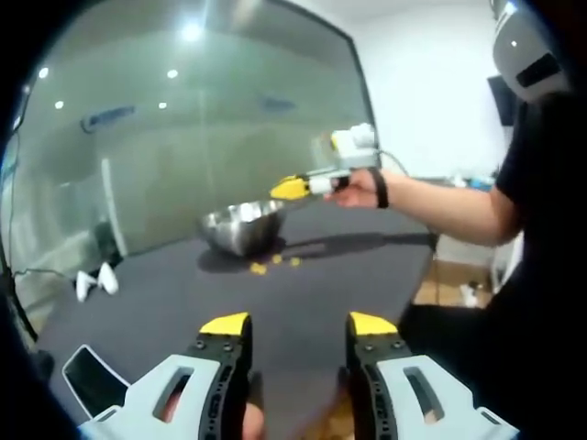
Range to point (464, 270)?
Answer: 111.3 centimetres
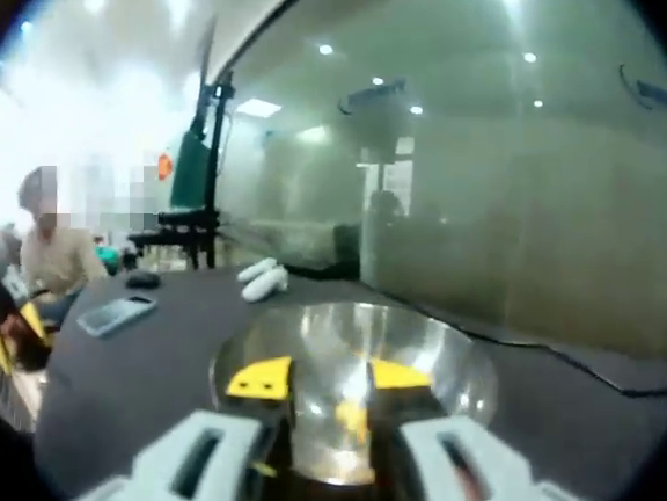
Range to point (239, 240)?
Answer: 132.0 centimetres
